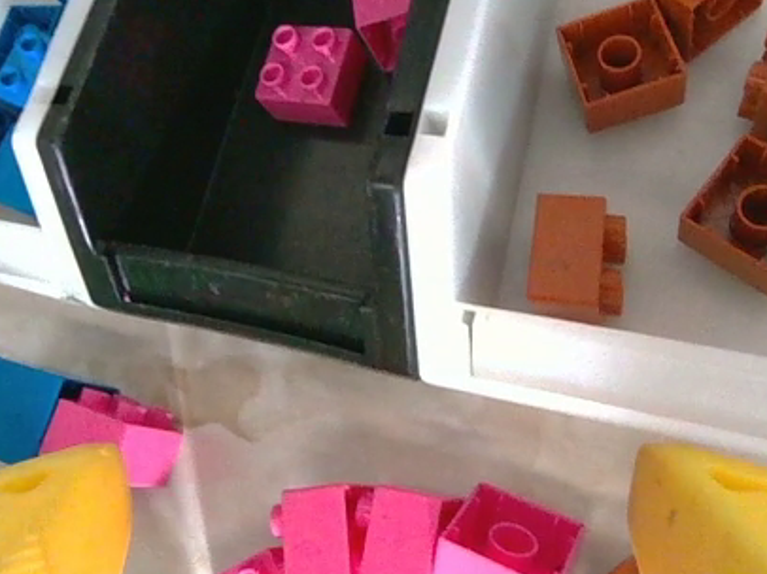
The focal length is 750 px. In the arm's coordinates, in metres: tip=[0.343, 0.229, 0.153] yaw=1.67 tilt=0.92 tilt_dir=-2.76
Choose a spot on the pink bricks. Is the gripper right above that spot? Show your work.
Pink bricks: pixel (414, 556)
Going straight down, the gripper lands at: (541, 510)
Offset right in the picture: about -0.031 m
Offset up in the picture: about -0.011 m
Picture right, in the arm's axes = (cos(yaw), sin(yaw)) = (cos(1.67), sin(1.67)) = (-0.099, 0.995)
Picture up, in the arm's axes = (-sin(yaw), cos(yaw)) = (-0.995, -0.099)
Move = offset right * picture right + offset up * picture up = -0.031 * (-0.099, 0.995) + (-0.011) * (-0.995, -0.099) = (0.014, -0.030) m
Target = tip + move = (0.343, 0.229) + (0.014, -0.030) = (0.357, 0.199) m
Distance to move = sqrt(0.014^2 + (-0.030)^2) = 0.033 m
Lined up (within 0.02 m)? 0.033 >= 0.02, so no
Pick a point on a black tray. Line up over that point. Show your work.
Black tray: pixel (242, 280)
Going straight down, the gripper lands at: (541, 510)
Offset right in the picture: about -0.079 m
Offset up in the picture: about 0.065 m
Picture right, in the arm's axes = (cos(yaw), sin(yaw)) = (cos(1.67), sin(1.67)) = (-0.099, 0.995)
Picture up, in the arm's axes = (-sin(yaw), cos(yaw)) = (-0.995, -0.099)
Move = offset right * picture right + offset up * picture up = -0.079 * (-0.099, 0.995) + 0.065 * (-0.995, -0.099) = (-0.057, -0.085) m
Target = tip + move = (0.343, 0.229) + (-0.057, -0.085) = (0.286, 0.144) m
Distance to move = sqrt((-0.057)^2 + (-0.085)^2) = 0.102 m
Lined up before the move (within 0.02 m)? 0.102 >= 0.02, so no
